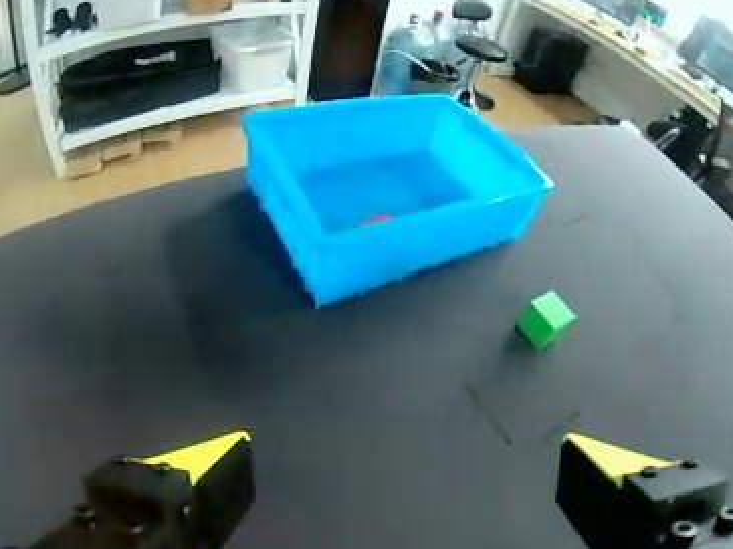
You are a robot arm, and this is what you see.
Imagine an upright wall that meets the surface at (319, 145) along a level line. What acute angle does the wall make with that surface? Around 5°.
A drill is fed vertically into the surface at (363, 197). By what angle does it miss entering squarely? Around 4°.
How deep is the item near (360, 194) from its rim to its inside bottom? Around 7 centimetres.
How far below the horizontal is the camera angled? Around 48°.
